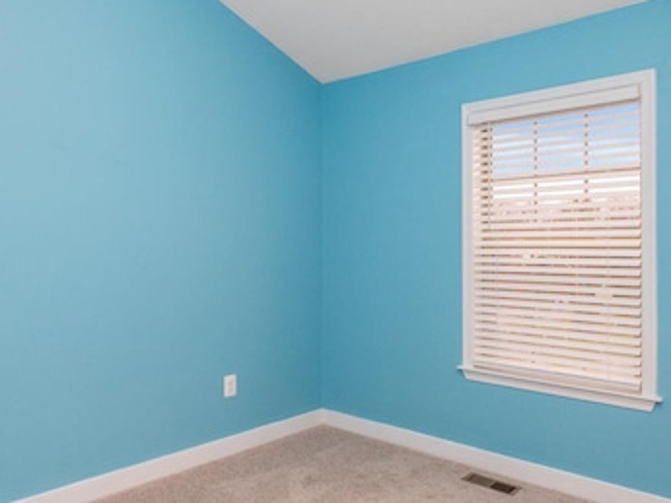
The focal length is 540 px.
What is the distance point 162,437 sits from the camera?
283 centimetres

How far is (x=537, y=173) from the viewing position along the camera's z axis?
2929mm

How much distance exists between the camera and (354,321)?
3.67 meters

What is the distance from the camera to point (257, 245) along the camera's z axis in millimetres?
3377

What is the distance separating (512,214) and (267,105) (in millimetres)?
1635

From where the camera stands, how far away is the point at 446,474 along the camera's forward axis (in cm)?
295

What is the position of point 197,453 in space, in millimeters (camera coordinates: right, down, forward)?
(-776, 1129, 2977)

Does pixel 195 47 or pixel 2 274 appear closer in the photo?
pixel 2 274

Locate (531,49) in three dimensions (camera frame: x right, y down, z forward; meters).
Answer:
(1.02, -1.06, 2.92)

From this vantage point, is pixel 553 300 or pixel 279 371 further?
pixel 279 371

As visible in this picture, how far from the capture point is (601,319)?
2700 millimetres

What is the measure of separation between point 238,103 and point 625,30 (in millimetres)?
2049

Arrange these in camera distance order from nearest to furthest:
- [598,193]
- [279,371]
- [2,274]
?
[2,274] < [598,193] < [279,371]

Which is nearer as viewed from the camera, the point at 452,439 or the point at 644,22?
the point at 644,22

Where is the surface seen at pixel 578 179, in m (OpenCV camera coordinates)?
(1.20, -0.36, 2.79)

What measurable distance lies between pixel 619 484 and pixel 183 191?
261 cm

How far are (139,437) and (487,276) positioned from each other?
206cm

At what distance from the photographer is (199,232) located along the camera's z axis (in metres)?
3.03

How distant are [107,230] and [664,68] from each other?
2.70 meters

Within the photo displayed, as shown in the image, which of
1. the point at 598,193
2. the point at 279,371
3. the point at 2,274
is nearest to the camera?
the point at 2,274

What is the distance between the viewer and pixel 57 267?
2.42 metres

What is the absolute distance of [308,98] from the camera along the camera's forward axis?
12.3ft

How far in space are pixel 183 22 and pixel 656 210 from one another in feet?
8.42
